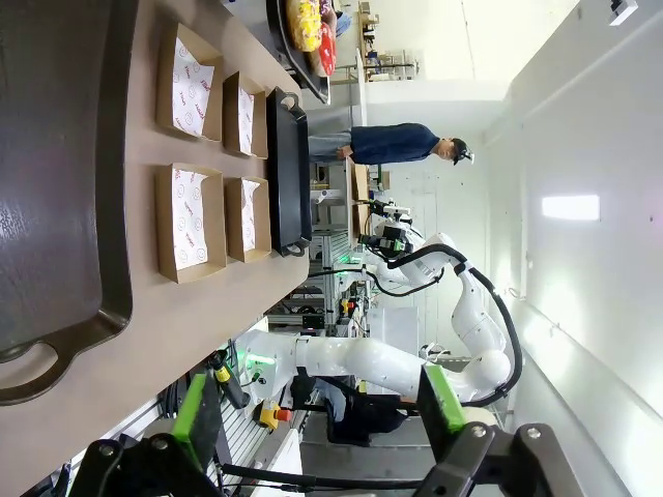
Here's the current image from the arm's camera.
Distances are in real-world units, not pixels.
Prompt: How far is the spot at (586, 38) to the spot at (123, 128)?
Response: 3.34 metres.

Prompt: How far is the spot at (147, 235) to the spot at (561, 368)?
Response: 3.50 metres.

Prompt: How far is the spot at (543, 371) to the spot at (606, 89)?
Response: 2.62 metres.

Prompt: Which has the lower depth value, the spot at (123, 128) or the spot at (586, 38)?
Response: The spot at (123, 128).

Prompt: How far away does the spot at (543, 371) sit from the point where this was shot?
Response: 3.15 metres.

